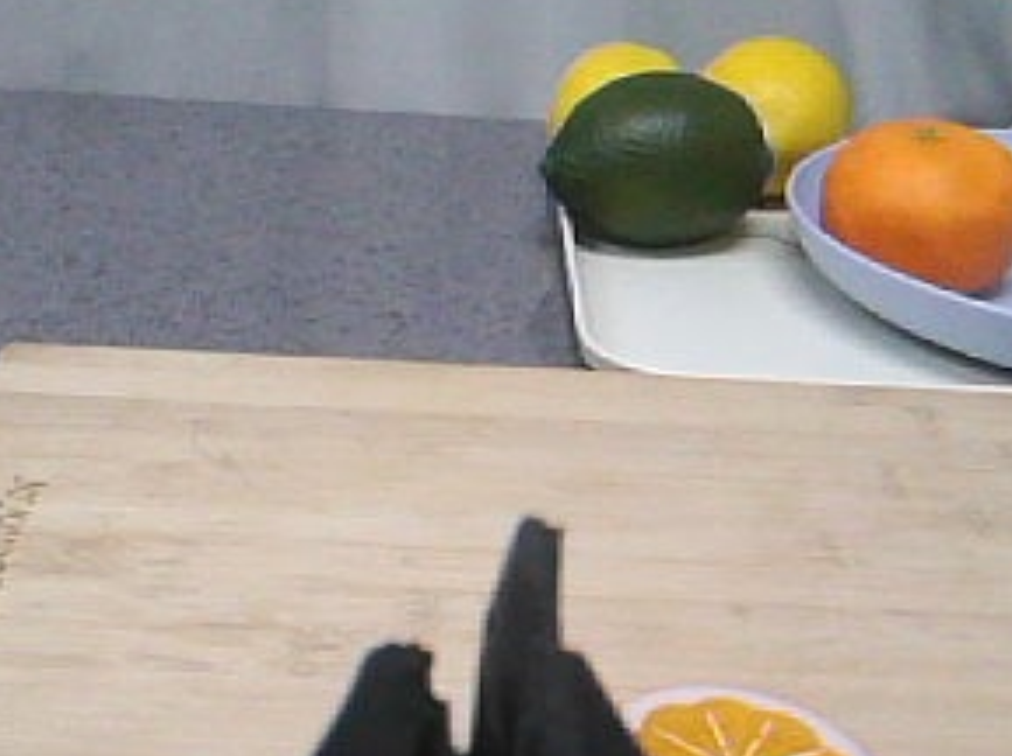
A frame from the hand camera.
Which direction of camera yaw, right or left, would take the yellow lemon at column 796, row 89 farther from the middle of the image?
left
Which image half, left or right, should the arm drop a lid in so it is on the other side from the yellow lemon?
left
